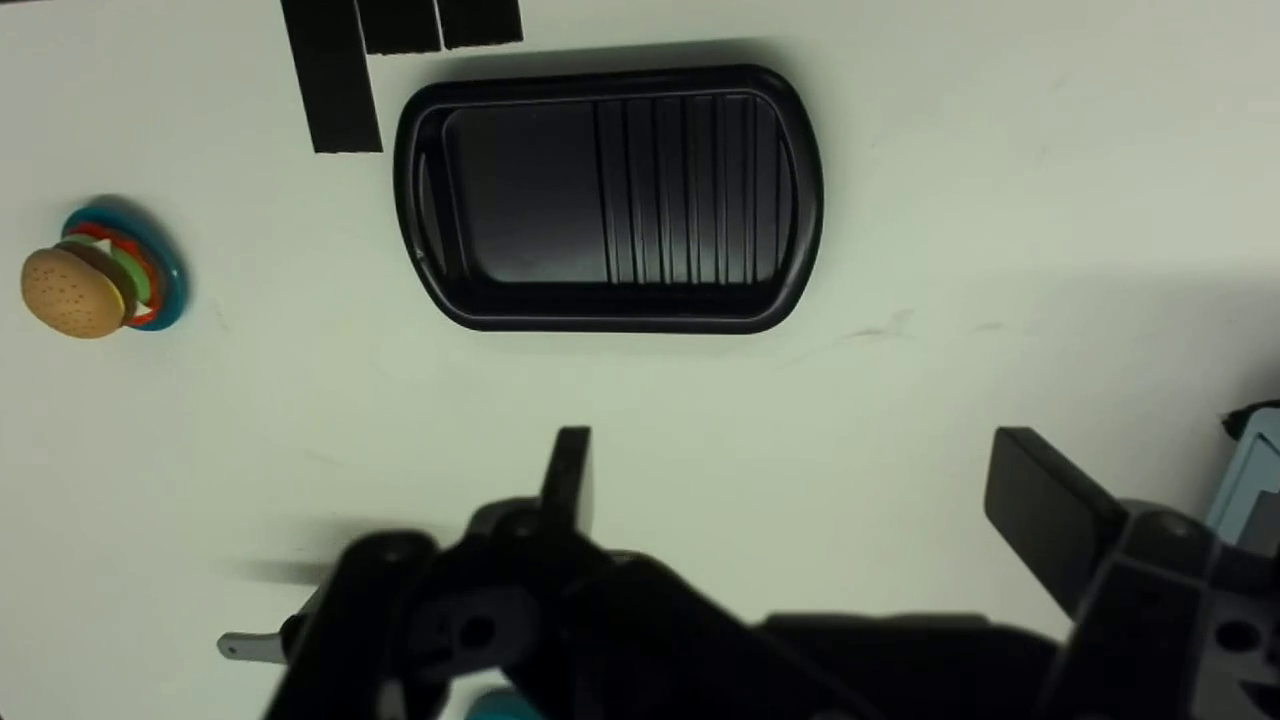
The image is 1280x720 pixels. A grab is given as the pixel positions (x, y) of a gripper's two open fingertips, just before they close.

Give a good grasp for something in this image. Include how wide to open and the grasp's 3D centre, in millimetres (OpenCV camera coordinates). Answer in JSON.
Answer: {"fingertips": [[610, 278], [615, 336]], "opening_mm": 41, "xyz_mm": [-20, -36, 479]}

